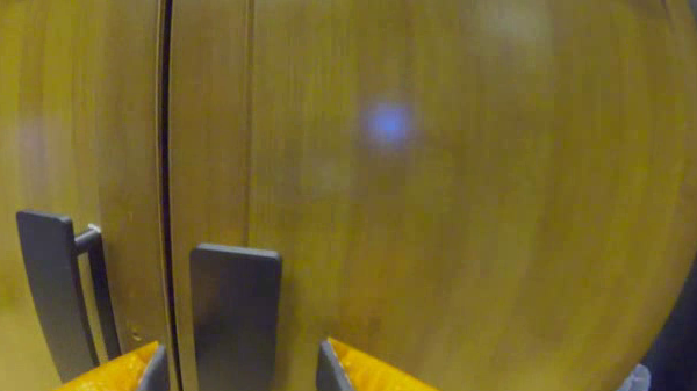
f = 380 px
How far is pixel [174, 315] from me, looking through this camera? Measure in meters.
Roughly 0.146 m
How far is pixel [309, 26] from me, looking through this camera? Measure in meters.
Roughly 0.119 m
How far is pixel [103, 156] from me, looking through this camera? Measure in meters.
Roughly 0.126 m
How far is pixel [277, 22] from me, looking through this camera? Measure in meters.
Roughly 0.118 m
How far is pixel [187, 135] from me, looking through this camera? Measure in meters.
Roughly 0.127 m
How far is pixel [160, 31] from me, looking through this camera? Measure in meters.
Roughly 0.116 m
